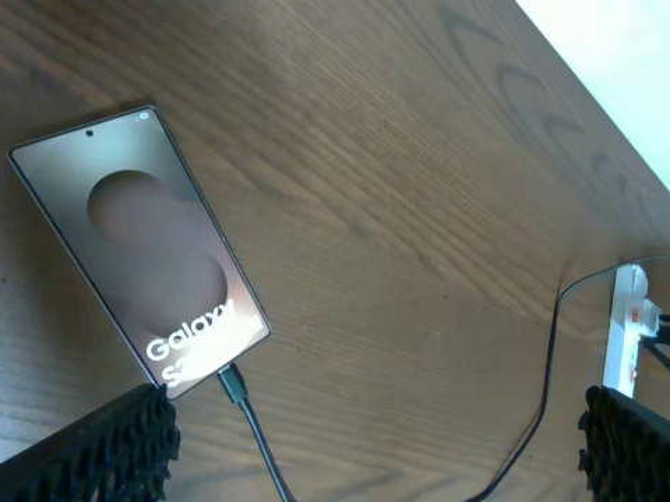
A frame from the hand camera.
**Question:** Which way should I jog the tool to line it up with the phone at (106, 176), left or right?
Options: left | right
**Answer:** left

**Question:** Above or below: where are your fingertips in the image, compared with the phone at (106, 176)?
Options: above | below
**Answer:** below

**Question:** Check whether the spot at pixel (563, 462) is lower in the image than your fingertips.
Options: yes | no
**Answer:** yes

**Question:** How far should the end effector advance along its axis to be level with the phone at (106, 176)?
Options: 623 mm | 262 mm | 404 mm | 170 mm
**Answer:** 170 mm

